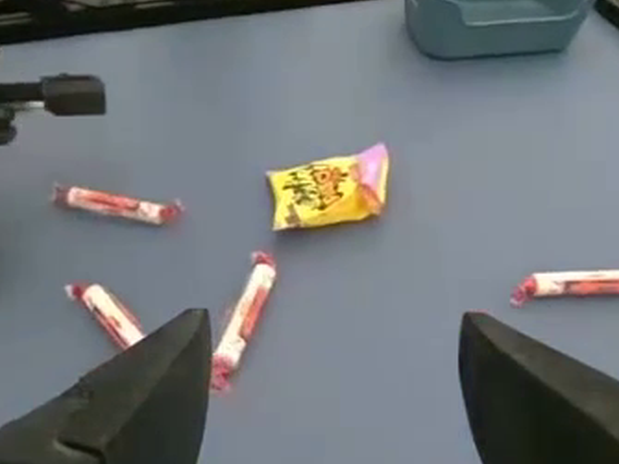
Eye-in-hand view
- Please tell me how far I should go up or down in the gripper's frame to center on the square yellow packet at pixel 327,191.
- down 4.8 cm
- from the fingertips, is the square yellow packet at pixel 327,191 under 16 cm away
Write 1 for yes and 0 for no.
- 0
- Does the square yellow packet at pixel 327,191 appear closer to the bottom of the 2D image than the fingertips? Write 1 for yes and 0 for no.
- 0
